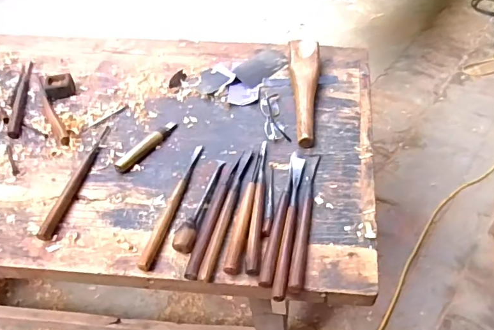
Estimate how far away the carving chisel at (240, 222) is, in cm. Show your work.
Endpoints: (256, 156), (230, 275)
True size: about 17.7 cm
Apparent size = sqrt((256 - 230)^2 + (275 - 156)^2) = 122 px
Focal length: about 420 px
Distance from the camera = focal length * true size / apparent size = 420 * 17.7 / 122 = 60.9 cm
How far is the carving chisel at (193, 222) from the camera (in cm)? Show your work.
Endpoints: (221, 162), (185, 254)
True size: about 14.7 cm
Apparent size = sqrt((221 - 185)^2 + (254 - 162)^2) = 99 px
Distance from the camera = focal length * true size / apparent size = 420 * 14.7 / 99 = 62.4 cm
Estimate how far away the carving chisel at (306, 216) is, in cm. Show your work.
Endpoints: (313, 157), (294, 293)
True size: about 19.8 cm
Apparent size = sqrt((313 - 294)^2 + (293 - 157)^2) = 137 px
Distance from the camera = focal length * true size / apparent size = 420 * 19.8 / 137 = 60.7 cm
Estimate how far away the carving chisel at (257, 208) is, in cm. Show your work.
Endpoints: (264, 141), (251, 275)
True size: about 20.0 cm
Apparent size = sqrt((264 - 251)^2 + (275 - 141)^2) = 135 px
Distance from the camera = focal length * true size / apparent size = 420 * 20.0 / 135 = 62.2 cm
